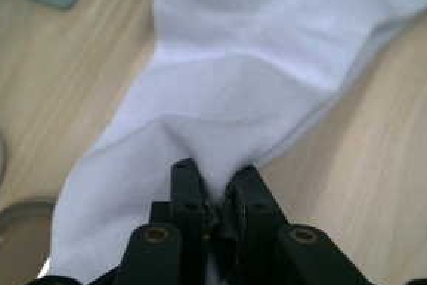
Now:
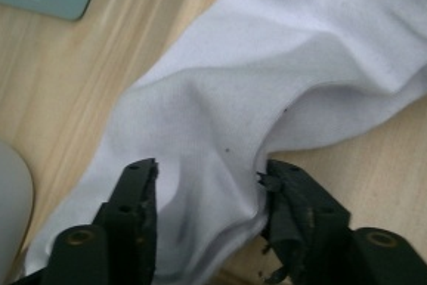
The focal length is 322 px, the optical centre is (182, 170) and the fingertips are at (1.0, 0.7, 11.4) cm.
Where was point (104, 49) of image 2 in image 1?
[89, 38]
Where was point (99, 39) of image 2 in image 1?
[86, 28]
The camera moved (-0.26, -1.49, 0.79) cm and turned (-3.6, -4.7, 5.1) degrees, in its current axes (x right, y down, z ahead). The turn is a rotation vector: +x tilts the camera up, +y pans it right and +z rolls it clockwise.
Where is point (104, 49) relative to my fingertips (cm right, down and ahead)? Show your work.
Match in image 1: (89, 38)
Lens distortion: small
With the camera's turn undone = (89, 38) rotated by (3.6, 4.7, -5.1) degrees = (103, 25)
Disparity in y = 25 − 49 = -24 px
Pixels from centre = 25 − 170 = -145 px
Depth = (focal length × move down − pixels from centre × move ahead) ÷ disparity = (322 × (-1.49) − (-145) × 0.79) ÷ (-24) = (-479.78 − (-114.55)) ÷ (-24) = -365.23 ÷ (-24) = 15.2 cm
Right of the camera = (x − centre x) × depth ÷ focal length = (104 − 182) × 15.2 ÷ 322 = -3.7 cm
Down from the camera = (y − centre y) × depth ÷ focal length = (49 − 170) × 15.2 ÷ 322 = -5.7 cm
Offset = (right, down, depth) − fingertips = (-3.7, -5.7, 15.2) − (1.0, 0.7, 11.4) = (-4.7, -6.4, 3.8) cm
Between the fingers? no
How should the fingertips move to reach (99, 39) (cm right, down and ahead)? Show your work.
Match in image 1: (86, 28)
Lens distortion: small
With the camera's turn undone = (86, 28) rotated by (3.6, 4.7, -5.1) degrees = (99, 15)
Disparity in y = 15 − 39 = -24 px
Pixels from centre = 15 − 170 = -155 px
Depth = (focal length × move down − pixels from centre × move ahead) ÷ disparity = (322 × (-1.49) − (-155) × 0.79) ÷ (-24) = (-479.78 − (-122.45)) ÷ (-24) = -357.33 ÷ (-24) = 14.9 cm
Right of the camera = (x − centre x) × depth ÷ focal length = (99 − 182) × 14.9 ÷ 322 = -3.8 cm
Down from the camera = (y − centre y) × depth ÷ focal length = (39 − 170) × 14.9 ÷ 322 = -6.1 cm
Offset = (right, down, depth) − fingertips = (-3.8, -6.1, 14.9) − (1.0, 0.7, 11.4) = (-4.8, -6.8, 3.5) cm
Between the fingers? no
